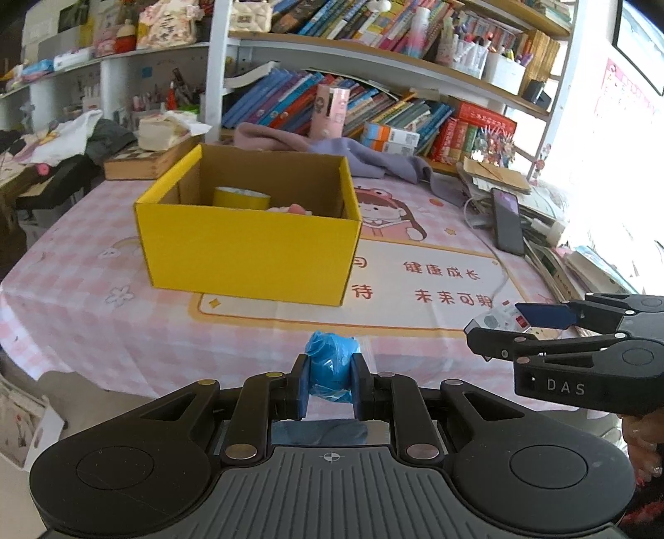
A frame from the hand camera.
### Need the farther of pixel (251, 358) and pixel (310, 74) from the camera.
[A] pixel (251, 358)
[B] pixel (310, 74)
B

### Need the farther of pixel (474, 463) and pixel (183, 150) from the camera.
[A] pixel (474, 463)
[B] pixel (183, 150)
B

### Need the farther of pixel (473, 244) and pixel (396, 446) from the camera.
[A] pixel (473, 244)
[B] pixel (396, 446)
A

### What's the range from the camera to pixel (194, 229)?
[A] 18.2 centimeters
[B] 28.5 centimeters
B

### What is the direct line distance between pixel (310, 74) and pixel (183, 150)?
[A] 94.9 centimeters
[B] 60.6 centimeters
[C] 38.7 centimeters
C

